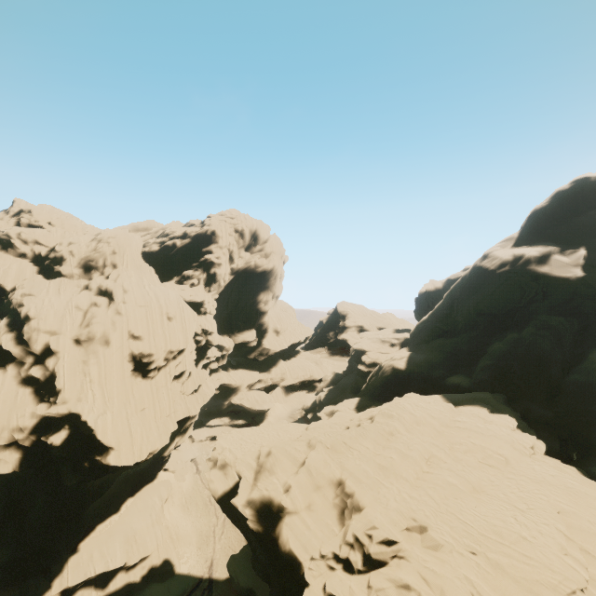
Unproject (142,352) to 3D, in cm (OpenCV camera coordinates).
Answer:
(-2120, 740, 4050)

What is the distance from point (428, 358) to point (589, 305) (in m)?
19.7

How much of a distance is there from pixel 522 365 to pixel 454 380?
25.3ft

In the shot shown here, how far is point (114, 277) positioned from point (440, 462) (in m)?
47.9

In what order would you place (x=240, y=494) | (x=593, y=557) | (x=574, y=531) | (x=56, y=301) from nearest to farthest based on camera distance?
1. (x=593, y=557)
2. (x=574, y=531)
3. (x=240, y=494)
4. (x=56, y=301)

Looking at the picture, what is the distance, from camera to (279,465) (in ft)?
89.1

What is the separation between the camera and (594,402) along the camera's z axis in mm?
29828

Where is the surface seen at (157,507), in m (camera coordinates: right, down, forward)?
(-20.55, 30.79, 43.69)

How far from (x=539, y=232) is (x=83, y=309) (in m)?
66.9

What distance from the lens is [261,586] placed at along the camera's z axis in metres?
30.7

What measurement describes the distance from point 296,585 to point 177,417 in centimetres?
2846

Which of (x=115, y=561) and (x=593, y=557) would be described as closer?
(x=593, y=557)

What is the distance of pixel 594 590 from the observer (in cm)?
1584

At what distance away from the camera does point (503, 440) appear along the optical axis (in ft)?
86.7

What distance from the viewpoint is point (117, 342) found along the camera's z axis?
38.1 m

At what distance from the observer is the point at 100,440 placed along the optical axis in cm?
3061

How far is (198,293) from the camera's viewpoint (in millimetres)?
54531

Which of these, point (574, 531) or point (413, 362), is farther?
point (413, 362)

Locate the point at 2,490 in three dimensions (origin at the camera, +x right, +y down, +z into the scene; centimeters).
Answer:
(-2975, 1935, 2998)

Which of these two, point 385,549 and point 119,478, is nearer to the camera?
point 385,549

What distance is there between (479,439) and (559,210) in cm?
3894

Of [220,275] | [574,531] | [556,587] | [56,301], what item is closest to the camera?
[556,587]

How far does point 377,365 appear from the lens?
2232 inches
